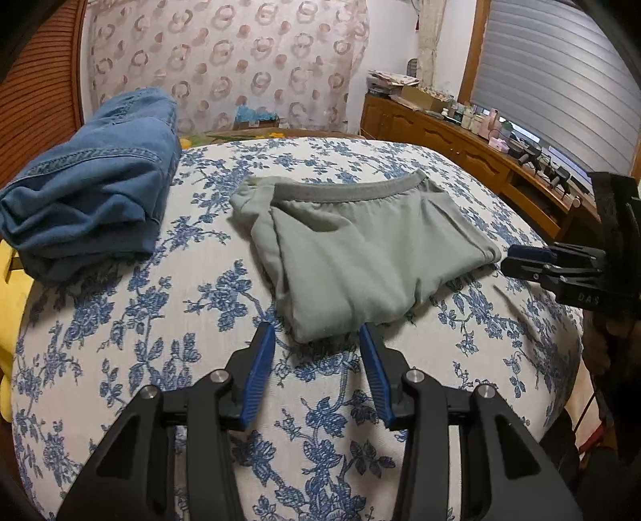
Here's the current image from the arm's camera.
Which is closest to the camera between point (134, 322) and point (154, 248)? point (134, 322)
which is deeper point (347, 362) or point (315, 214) point (315, 214)
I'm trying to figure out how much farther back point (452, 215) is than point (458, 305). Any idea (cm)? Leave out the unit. 4.8
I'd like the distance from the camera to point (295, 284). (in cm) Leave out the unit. 12.9
